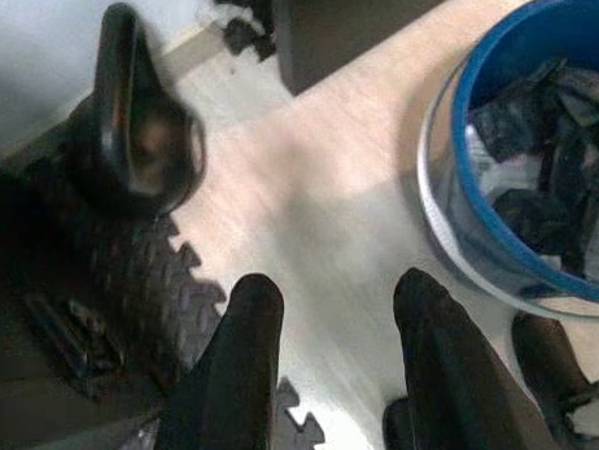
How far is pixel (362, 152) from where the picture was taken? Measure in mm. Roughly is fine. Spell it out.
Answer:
Seven hundred twenty-five millimetres.
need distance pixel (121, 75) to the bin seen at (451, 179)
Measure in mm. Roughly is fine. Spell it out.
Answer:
Three hundred thirty-eight millimetres.
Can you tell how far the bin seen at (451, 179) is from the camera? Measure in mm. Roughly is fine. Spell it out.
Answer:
Four hundred seventy-nine millimetres.
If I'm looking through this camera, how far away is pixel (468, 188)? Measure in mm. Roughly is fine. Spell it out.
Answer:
Four hundred forty-five millimetres.
